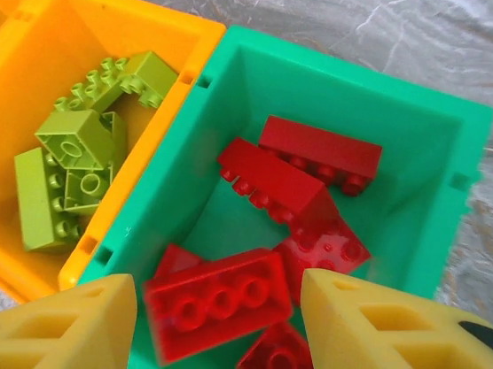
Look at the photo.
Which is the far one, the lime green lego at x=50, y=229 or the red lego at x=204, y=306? The lime green lego is the more distant one.
